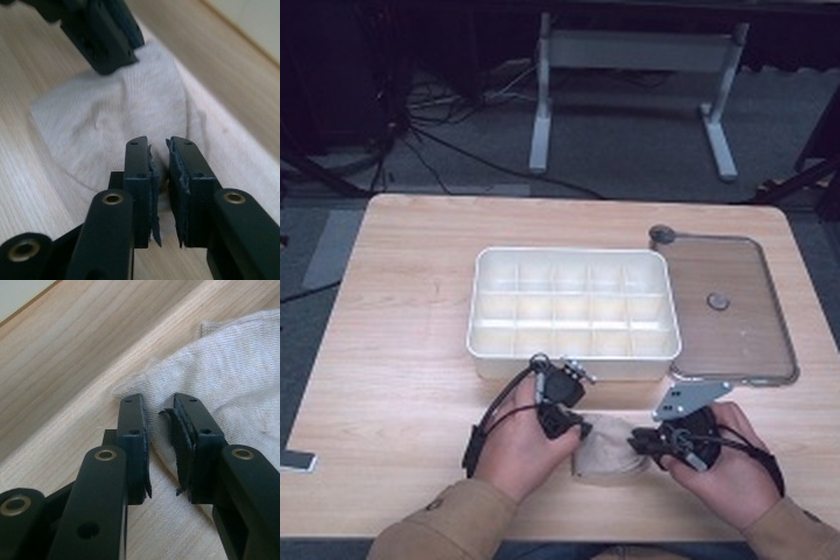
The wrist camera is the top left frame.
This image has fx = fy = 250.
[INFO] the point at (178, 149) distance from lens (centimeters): 8.5
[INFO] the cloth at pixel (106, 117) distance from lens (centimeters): 11.9
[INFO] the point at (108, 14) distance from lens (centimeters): 12.1
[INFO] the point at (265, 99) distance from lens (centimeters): 15.0
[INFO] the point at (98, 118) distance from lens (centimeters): 11.9
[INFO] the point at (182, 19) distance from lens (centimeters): 17.7
